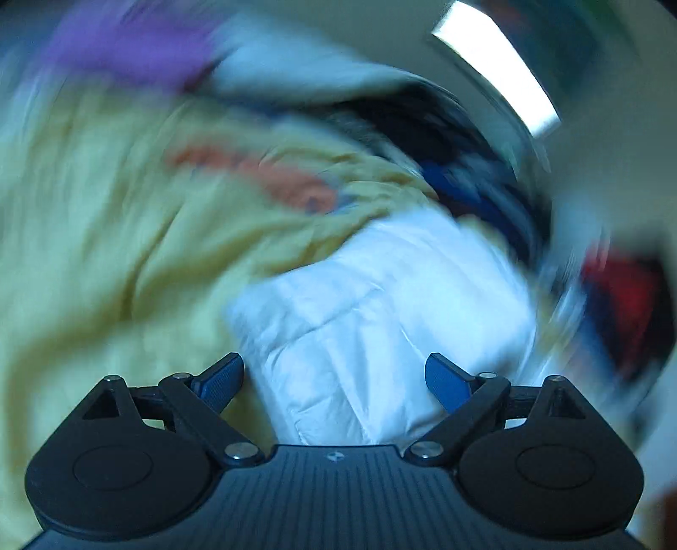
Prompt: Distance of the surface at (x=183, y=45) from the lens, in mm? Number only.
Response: 328

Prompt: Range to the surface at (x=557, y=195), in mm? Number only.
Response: 2179

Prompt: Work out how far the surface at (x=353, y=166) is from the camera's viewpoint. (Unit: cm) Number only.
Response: 44.1

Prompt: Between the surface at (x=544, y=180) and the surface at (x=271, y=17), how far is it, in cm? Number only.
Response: 248.3

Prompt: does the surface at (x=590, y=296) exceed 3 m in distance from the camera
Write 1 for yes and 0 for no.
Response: 0

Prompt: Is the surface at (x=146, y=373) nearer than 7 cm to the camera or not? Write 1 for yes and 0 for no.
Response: 0

